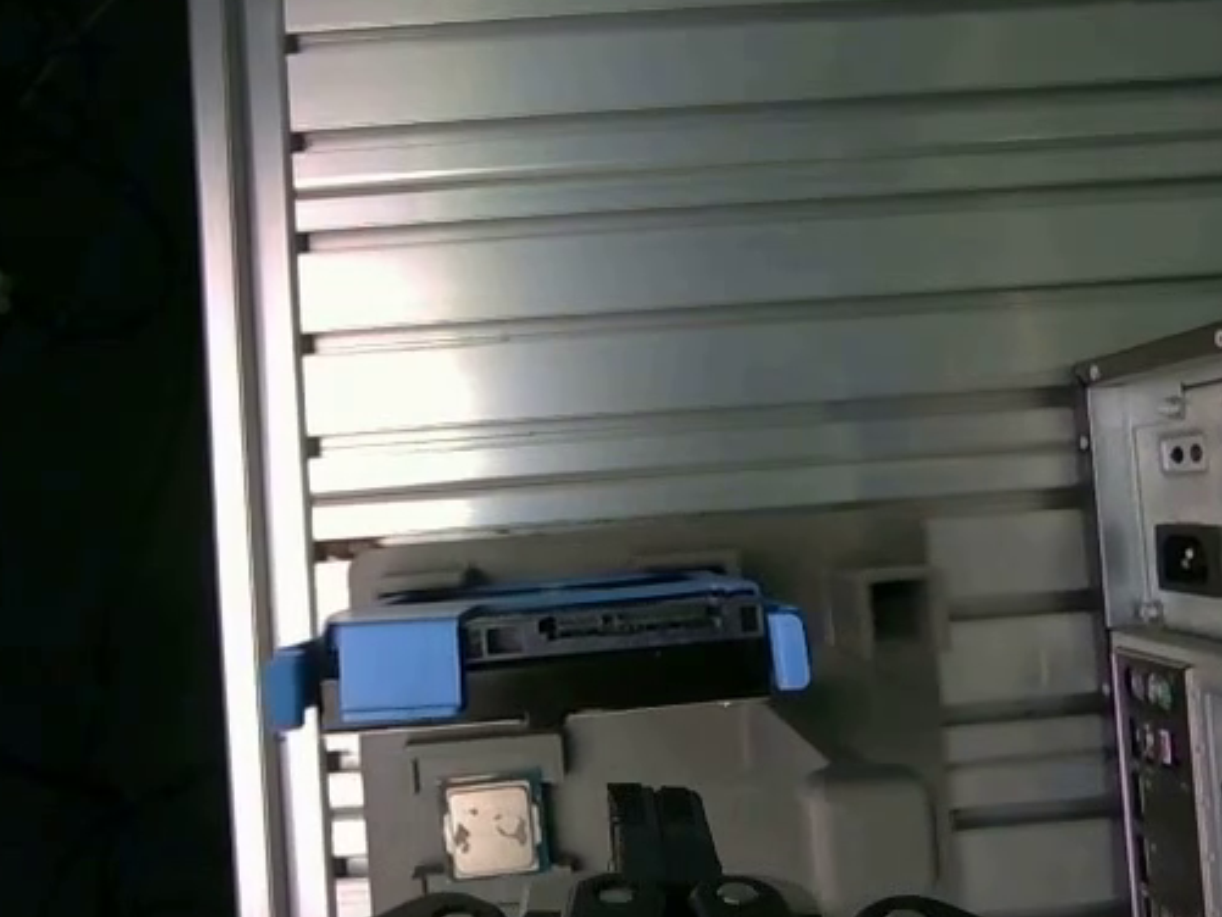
Prompt: Ranking the disk and the silver processor chip by distance from the camera, which comes out farther?
(A) the silver processor chip
(B) the disk
Response: A

Prompt: Please determine how far apart the disk at (542, 652) and the silver processor chip at (493, 825) are.
(A) 6.3 in
(B) 2.9 in
Response: A

Prompt: Give me the width of the silver processor chip, please.
(A) 6.2 in
(B) 1.5 in
(C) 3.1 in
(D) 0.7 in
Response: B

